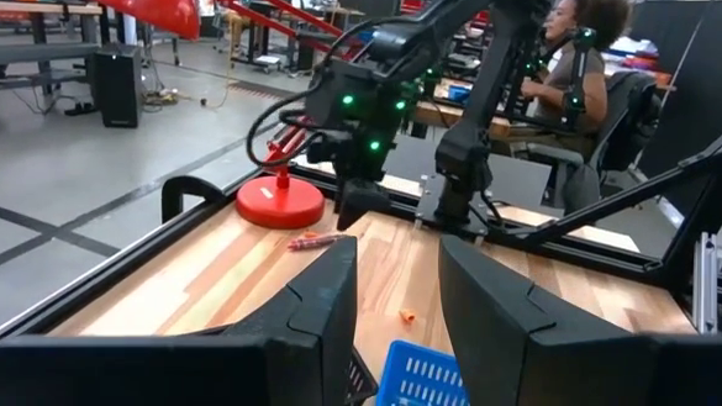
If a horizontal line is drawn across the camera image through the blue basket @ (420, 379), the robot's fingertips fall above it.
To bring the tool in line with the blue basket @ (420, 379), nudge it right.
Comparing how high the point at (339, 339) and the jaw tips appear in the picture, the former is lower.
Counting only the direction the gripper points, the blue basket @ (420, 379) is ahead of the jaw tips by 19.6 centimetres.
